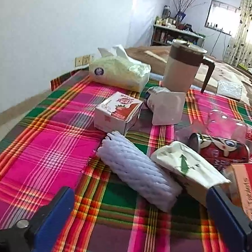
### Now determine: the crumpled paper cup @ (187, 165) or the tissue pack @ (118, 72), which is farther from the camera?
tissue pack

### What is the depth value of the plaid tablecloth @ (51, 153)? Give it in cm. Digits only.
21.0

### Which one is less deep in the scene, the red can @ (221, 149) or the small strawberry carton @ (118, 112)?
red can

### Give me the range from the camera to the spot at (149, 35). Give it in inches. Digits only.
90.2

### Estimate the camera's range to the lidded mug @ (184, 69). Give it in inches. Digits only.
15.0

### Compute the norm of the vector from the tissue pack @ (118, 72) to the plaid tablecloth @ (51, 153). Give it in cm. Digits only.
24.8

